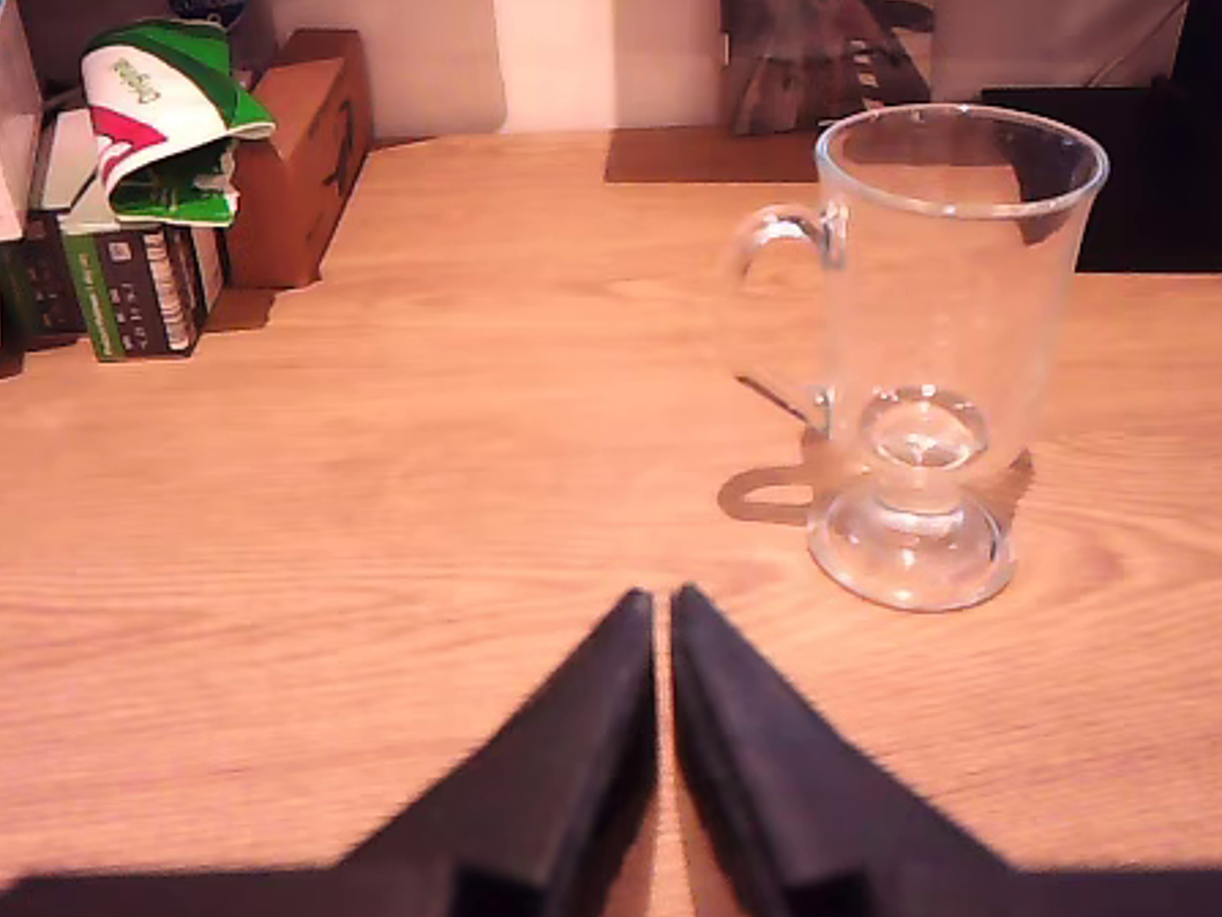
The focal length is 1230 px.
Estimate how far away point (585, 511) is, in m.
0.349
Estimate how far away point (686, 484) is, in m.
0.360
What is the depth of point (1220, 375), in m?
0.404
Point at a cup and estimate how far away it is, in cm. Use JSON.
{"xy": [947, 225], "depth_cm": 25.1}
